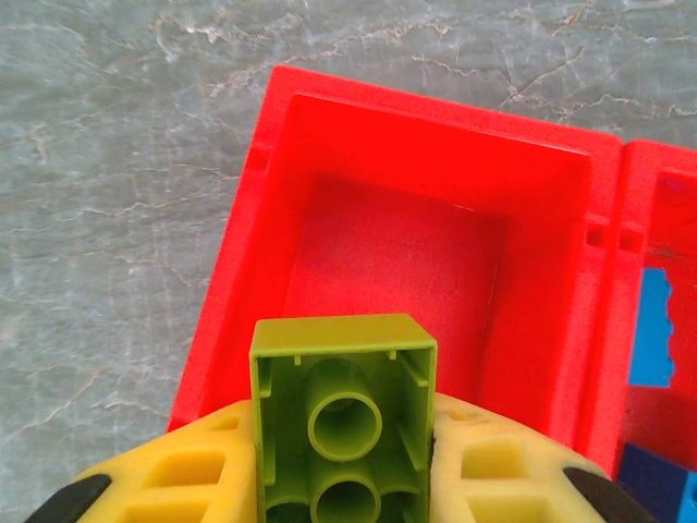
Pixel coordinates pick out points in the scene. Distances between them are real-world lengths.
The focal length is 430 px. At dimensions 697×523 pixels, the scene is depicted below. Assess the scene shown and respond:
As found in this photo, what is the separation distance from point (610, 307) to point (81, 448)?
0.769 feet

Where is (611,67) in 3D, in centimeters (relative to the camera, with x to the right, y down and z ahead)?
(14.2, -10.3, 22.4)

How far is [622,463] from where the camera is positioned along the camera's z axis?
0.630ft

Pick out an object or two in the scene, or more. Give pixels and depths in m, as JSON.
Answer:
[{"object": "lime green brick", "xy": [343, 430], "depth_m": 0.083}]

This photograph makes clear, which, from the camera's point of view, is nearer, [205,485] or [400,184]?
[205,485]

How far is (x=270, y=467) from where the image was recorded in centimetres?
7.8

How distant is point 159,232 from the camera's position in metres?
0.22

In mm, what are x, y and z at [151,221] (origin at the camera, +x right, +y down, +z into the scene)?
(-98, -21, 220)

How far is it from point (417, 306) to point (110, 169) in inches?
6.87

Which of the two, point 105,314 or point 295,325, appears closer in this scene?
point 295,325

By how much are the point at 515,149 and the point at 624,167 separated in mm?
34

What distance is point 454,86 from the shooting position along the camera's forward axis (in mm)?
225

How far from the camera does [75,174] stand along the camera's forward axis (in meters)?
0.22

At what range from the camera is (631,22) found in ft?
0.75

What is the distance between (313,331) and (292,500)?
3.1 cm

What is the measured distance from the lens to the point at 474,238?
21.1 centimetres

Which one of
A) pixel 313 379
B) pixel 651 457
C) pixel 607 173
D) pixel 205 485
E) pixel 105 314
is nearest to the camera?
pixel 205 485

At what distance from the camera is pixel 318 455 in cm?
8.3
